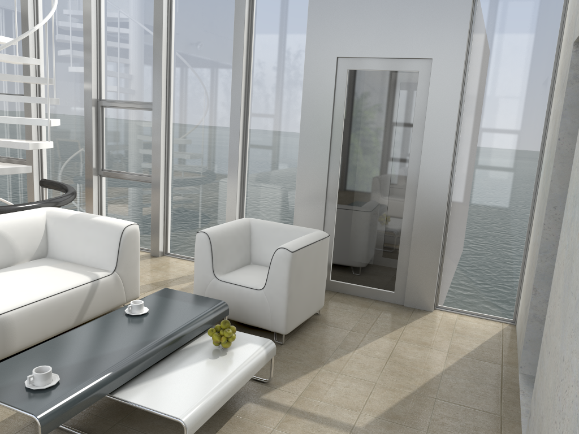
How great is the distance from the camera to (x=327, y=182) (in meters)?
4.52

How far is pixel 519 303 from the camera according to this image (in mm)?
4115

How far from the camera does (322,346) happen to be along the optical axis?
11.6ft

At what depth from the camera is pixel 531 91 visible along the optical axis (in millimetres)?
3879

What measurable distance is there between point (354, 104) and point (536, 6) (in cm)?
155

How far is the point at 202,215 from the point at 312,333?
2052mm

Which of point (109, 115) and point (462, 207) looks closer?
point (462, 207)

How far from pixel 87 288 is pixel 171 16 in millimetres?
2962

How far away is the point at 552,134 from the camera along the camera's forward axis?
3445mm

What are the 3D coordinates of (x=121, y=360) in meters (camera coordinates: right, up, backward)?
(-0.79, -0.67, -2.36)

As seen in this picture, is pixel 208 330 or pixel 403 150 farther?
pixel 403 150

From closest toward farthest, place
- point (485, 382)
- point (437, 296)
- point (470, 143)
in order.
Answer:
point (485, 382)
point (470, 143)
point (437, 296)

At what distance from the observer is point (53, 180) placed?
5646mm

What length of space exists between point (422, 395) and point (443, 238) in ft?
5.45

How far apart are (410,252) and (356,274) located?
21.7 inches

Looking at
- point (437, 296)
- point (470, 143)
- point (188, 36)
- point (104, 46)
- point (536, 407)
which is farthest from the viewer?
point (104, 46)

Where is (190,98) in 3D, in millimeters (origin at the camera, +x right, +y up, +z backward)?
(-1005, 1206, -5079)

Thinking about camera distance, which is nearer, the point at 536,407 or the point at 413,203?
the point at 536,407

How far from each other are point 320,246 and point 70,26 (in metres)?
3.94

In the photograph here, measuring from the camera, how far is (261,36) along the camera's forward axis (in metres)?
4.68

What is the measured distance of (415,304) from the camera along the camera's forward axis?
4.37 m

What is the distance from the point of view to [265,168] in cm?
487

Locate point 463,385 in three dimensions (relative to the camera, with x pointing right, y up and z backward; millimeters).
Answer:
(1087, -1048, -3123)
